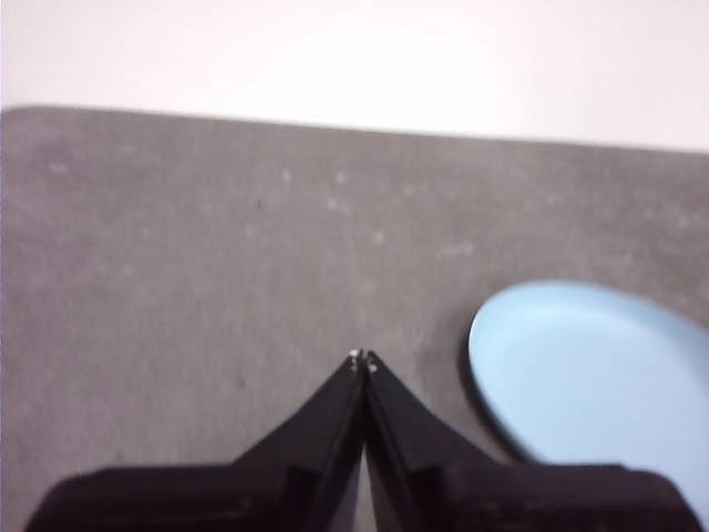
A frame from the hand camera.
the plate at (598, 381) distance to camera (centimeters): 34
depth reading for point (269, 204) (centimeters): 52
viewer distance to point (599, 253) (centimeters): 52
